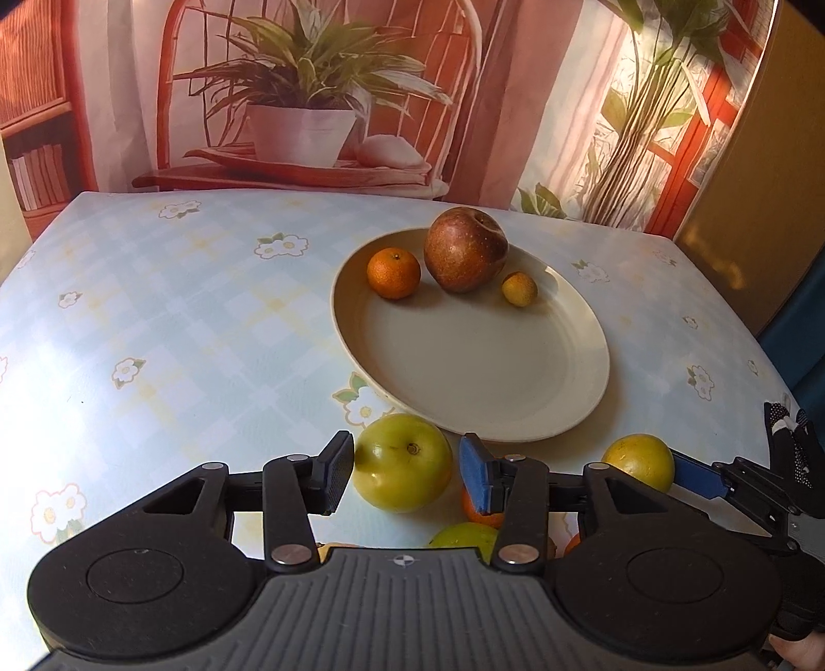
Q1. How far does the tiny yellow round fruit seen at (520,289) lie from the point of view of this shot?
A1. Approximately 11.2 in.

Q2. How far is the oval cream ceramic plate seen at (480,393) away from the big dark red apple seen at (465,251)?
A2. Around 3.8 in.

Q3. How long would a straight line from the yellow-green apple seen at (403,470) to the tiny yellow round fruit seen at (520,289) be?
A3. Estimated: 7.2 in.

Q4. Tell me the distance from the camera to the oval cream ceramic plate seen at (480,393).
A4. 9.3 in from the camera.

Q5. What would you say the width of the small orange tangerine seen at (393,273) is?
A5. About 1.5 in.

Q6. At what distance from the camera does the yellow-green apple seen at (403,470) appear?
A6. Somewhere near 6.1 in.

